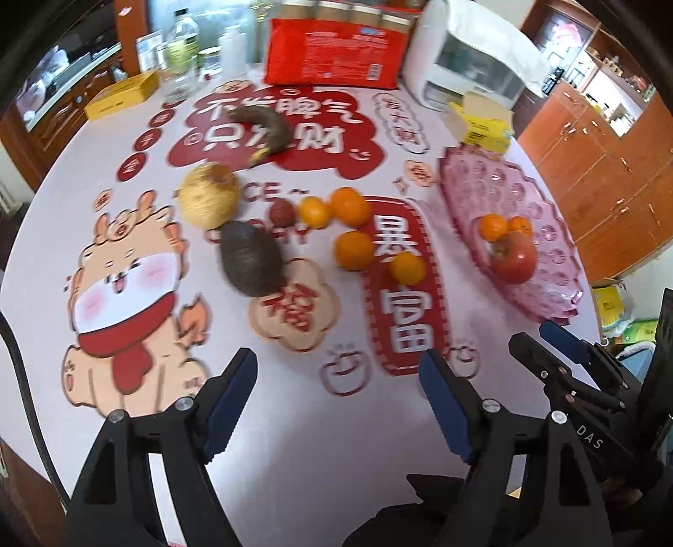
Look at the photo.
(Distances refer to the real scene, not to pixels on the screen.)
- the point at 472,369–the point at 161,287 distance: 34.0 cm
- lens-to-point at 408,71 distance: 42.1 cm
- est. distance the point at 141,207 to the point at 241,268: 19.4 cm
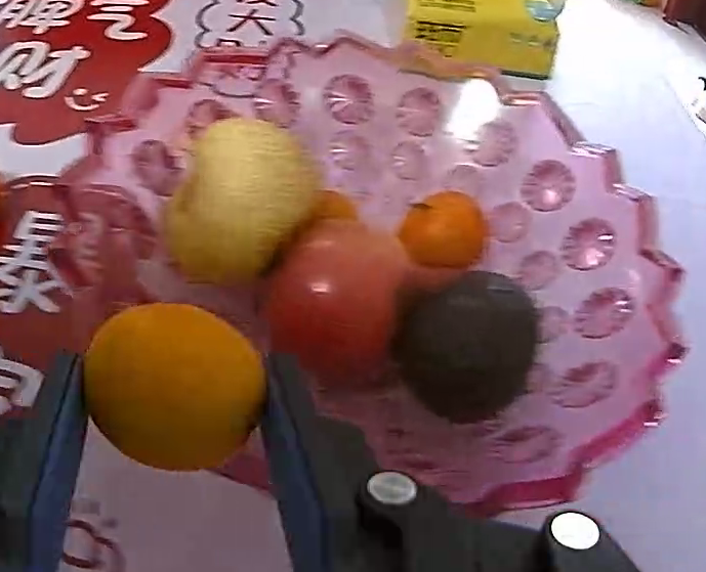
- the point at 639,210–the point at 529,283 distance: 6.8 cm
- lens-to-point at 586,322 distance: 27.4 cm
- est. distance the point at 353,228 to the point at 190,551: 14.0 cm
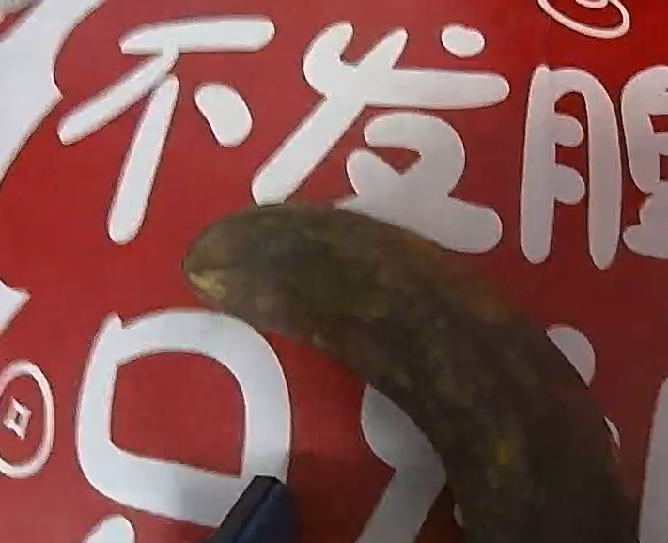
- the point at 399,373–the point at 221,390 distance: 4.9 cm
- lens-to-point at 174,533 distance: 12.2 cm
- est. distance the point at 174,533 to the point at 511,84: 14.9 cm
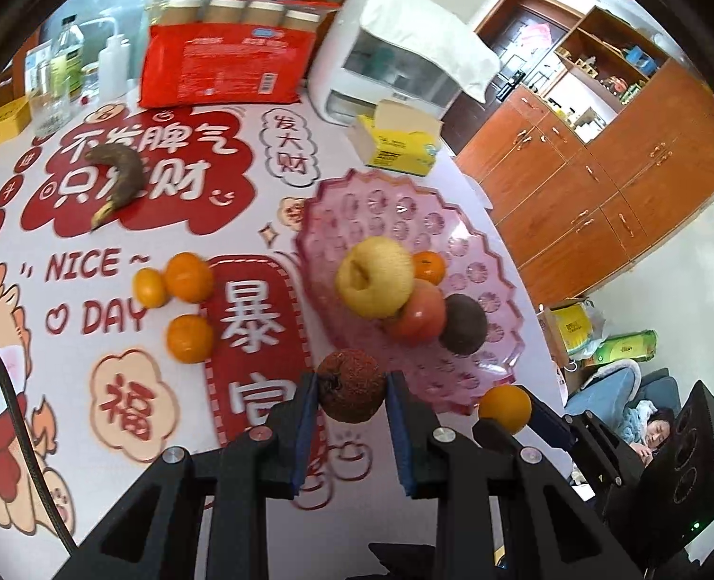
- the point at 396,505–the point at 558,437 distance: 16.0 cm
- lens-to-point at 558,437 distance: 13.6 cm
- est. distance the point at 585,249 to the point at 363,461: 171.5 cm
